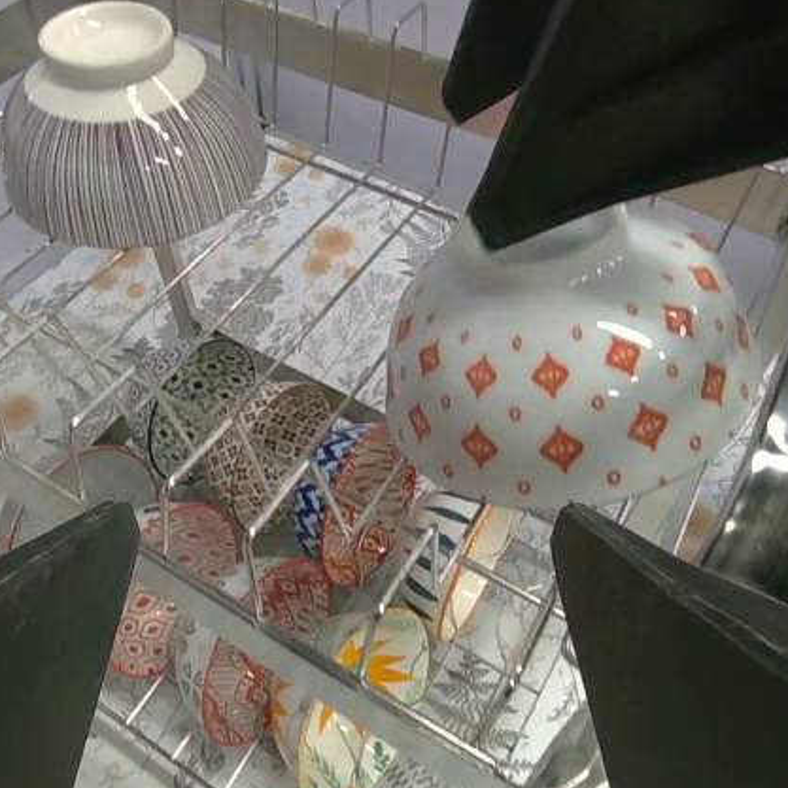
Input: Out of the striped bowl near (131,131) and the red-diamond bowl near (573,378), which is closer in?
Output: The red-diamond bowl.
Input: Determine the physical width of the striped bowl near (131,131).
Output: 10.1 centimetres.
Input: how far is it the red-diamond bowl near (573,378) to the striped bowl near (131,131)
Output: 19.1 centimetres.
